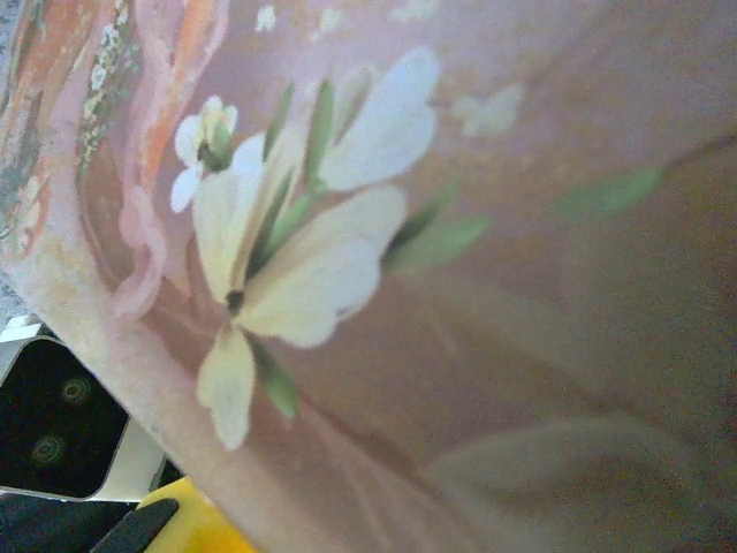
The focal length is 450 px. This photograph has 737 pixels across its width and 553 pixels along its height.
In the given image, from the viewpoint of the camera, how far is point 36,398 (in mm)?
126

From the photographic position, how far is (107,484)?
0.124 meters

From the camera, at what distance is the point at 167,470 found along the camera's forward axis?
0.472ft

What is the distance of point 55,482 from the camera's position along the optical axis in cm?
11.7

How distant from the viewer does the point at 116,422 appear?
13.1 cm

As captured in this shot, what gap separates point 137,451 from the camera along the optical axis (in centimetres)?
13.4

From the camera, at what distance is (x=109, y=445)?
0.128 m
